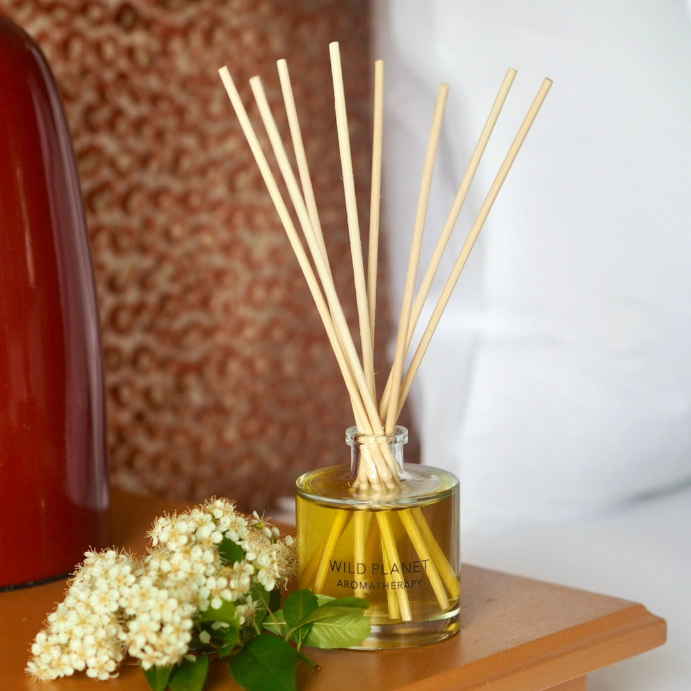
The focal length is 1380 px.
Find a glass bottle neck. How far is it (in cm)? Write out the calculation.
Location: (376, 459)
Edges: (373, 492), (378, 434)
Size in the image = sqrt((378 - 373)^2 + (492 - 434)^2) = 58 px
Actual size: about 2.5 cm
Distance = focal length * actual size / size in the image = 1380 * 2.5 / 58 = 59.5 cm
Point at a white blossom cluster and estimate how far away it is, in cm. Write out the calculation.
Location: (158, 592)
Edges: (26, 668), (277, 530)
Size in the image = sqrt((277 - 26)^2 + (668 - 530)^2) = 286 px
Actual size: about 11.6 cm
Distance = focal length * actual size / size in the image = 1380 * 11.6 / 286 = 56.0 cm
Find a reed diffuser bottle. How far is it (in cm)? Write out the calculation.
Location: (380, 491)
Edges: (334, 43), (392, 644)
Size in the image = sqrt((392 - 334)^2 + (644 - 43)^2) = 604 px
Actual size: about 25.7 cm
Distance = focal length * actual size / size in the image = 1380 * 25.7 / 604 = 58.7 cm
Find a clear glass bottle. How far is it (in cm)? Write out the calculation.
Location: (385, 541)
Edges: (345, 433), (428, 642)
Size in the image = sqrt((428 - 345)^2 + (642 - 433)^2) = 225 px
Actual size: about 9.5 cm
Distance = focal length * actual size / size in the image = 1380 * 9.5 / 225 = 58.3 cm
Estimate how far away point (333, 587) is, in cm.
58.2
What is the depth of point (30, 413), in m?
0.692
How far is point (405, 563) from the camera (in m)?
0.576
